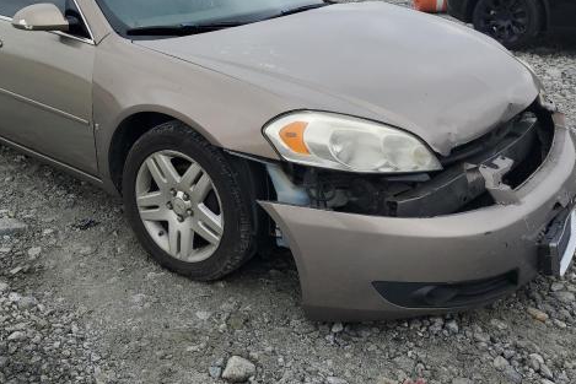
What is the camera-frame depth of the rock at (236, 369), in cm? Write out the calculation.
Edges: (222, 371), (256, 371)
Physical size parallel to the image plane ≈ 12.1 cm
Apparent size = 256 − 222 = 34 px
Focal length ≈ 650 px
Distance from the camera = focal length × physical size ÷ apparent size = 650 × 12.1 ÷ 34 = 231.3 cm
